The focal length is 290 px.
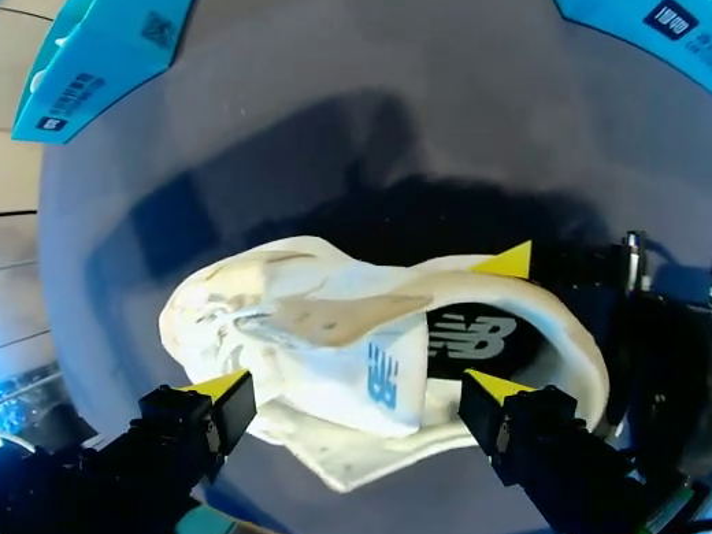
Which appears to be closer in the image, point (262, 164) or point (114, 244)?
point (262, 164)

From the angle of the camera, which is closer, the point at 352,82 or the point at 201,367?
the point at 201,367

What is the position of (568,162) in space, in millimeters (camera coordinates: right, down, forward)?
(156, -77, 161)

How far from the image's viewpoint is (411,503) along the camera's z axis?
0.227 metres

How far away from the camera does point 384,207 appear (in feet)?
0.642

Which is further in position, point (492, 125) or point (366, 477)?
point (492, 125)

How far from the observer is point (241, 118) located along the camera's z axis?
0.210 m

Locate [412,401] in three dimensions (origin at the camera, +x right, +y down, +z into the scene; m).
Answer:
(0.023, 0.054, 0.106)

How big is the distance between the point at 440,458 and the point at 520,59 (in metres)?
0.344

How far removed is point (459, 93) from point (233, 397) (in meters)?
0.223

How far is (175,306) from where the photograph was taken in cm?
17.5

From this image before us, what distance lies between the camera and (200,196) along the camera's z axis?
8.96 inches

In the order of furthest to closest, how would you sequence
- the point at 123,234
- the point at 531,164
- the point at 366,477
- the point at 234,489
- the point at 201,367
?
the point at 234,489, the point at 123,234, the point at 531,164, the point at 201,367, the point at 366,477

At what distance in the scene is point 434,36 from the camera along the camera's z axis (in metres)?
0.167

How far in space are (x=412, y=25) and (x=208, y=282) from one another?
0.247 meters

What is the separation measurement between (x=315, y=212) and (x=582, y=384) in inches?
7.68

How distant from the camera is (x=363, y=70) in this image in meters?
0.184

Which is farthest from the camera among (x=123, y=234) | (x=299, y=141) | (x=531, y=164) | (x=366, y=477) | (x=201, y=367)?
(x=123, y=234)

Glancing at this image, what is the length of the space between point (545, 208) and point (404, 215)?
10.4 centimetres

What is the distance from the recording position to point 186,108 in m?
0.221

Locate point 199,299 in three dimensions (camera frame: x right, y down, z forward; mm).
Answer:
(-100, 21, 166)

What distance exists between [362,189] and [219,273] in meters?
0.112

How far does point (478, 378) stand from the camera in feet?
0.303
